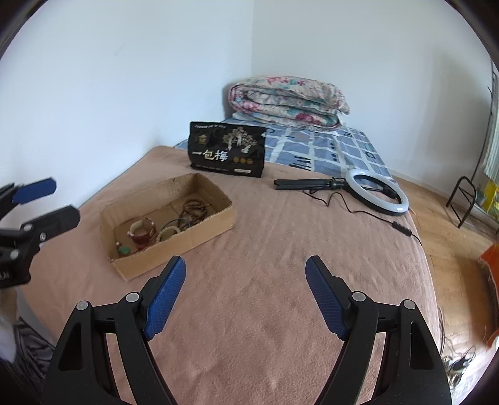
Between the black snack bag and the shallow cardboard box, the one lying at greater depth is the black snack bag.
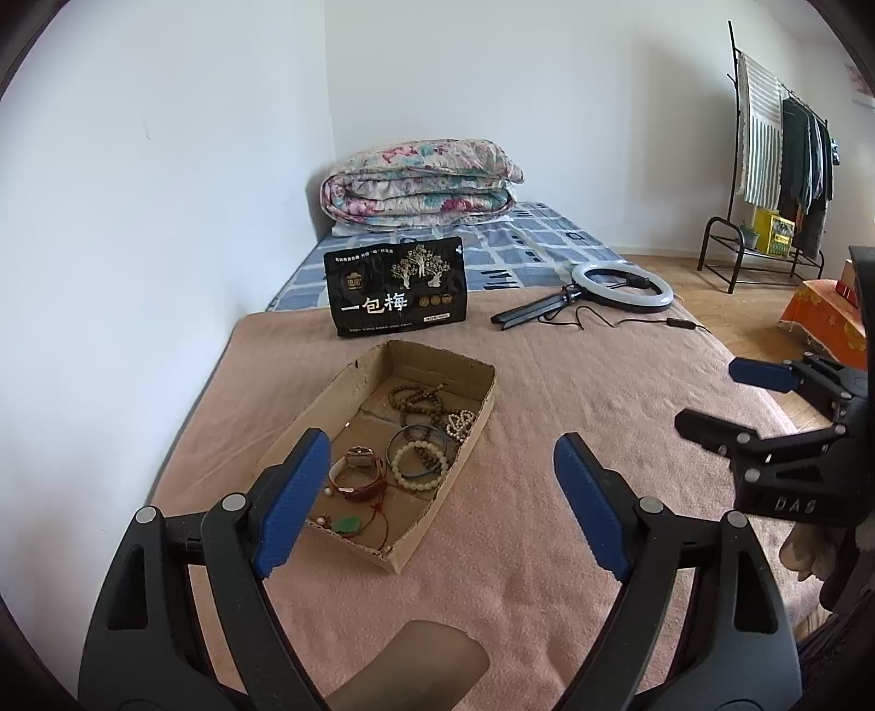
Between the shallow cardboard box and the black snack bag, the one lying at greater depth is the black snack bag.
